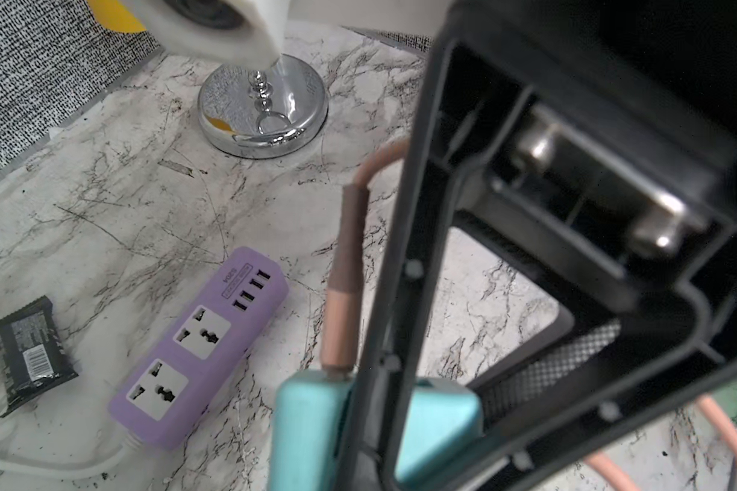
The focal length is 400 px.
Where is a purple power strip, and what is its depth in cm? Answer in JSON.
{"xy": [160, 403], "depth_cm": 28.4}
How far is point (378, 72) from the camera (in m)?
0.478
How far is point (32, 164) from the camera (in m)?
0.416
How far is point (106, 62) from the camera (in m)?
0.480
